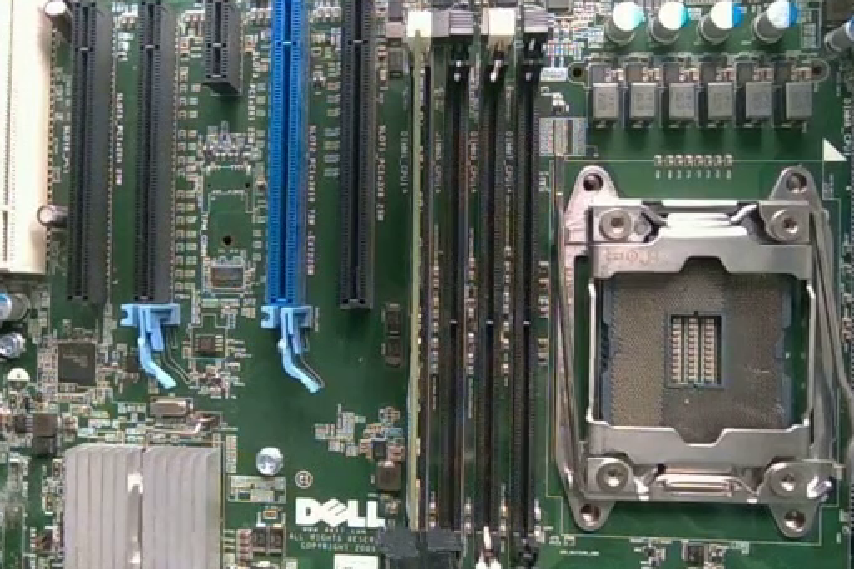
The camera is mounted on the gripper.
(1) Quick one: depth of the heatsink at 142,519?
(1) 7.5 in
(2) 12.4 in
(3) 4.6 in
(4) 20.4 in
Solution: (1)
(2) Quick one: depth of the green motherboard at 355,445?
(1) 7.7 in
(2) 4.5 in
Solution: (1)
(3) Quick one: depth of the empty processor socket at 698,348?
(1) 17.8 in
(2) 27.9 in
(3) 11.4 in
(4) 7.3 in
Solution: (4)
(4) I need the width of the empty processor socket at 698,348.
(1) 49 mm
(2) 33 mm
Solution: (1)
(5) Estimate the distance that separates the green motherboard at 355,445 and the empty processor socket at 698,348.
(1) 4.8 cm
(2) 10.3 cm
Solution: (2)
